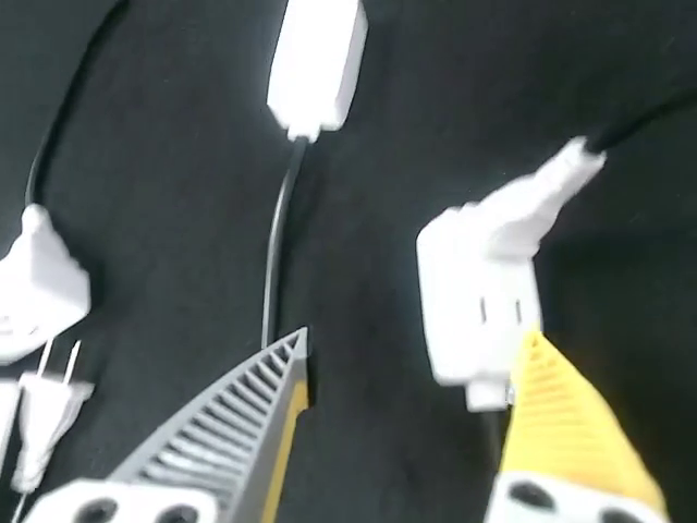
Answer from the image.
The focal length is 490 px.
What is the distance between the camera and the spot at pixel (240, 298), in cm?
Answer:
It's roughly 18.6 cm from the lens.
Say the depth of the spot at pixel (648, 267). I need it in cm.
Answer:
Estimated at 16.1 cm.
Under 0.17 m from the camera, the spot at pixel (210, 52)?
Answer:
No
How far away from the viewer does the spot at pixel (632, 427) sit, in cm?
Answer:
15.1 cm from the camera.
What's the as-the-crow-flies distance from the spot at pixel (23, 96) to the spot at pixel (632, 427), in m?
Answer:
Straight line: 0.286 m.
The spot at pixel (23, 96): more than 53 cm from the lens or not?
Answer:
No
